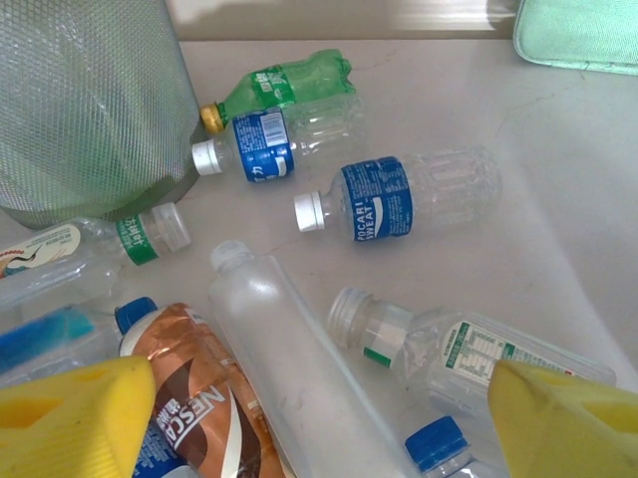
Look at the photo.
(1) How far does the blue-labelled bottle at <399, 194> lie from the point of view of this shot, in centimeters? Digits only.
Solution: 29.3
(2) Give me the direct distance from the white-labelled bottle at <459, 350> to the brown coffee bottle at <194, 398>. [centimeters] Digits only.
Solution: 15.4
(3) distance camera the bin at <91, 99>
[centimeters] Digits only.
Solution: 26.6
